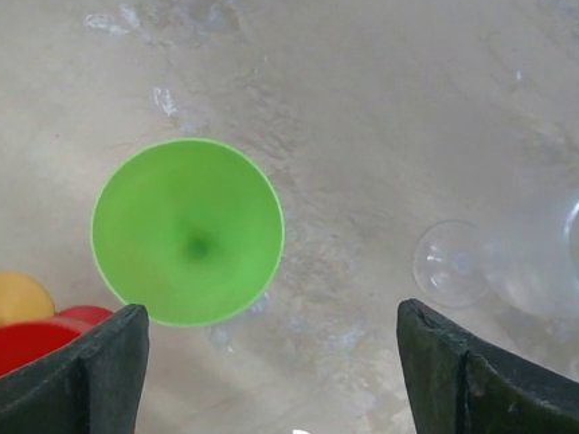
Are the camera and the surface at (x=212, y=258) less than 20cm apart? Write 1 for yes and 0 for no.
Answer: 0
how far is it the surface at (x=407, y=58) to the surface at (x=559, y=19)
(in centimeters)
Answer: About 13.9cm.
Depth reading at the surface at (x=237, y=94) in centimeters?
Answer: About 41.1cm.
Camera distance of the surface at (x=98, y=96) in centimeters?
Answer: About 39.7cm.
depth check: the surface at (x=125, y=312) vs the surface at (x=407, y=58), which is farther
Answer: The surface at (x=407, y=58).
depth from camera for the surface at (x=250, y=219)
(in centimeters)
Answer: About 27.3cm.
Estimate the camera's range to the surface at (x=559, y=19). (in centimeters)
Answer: About 45.5cm.
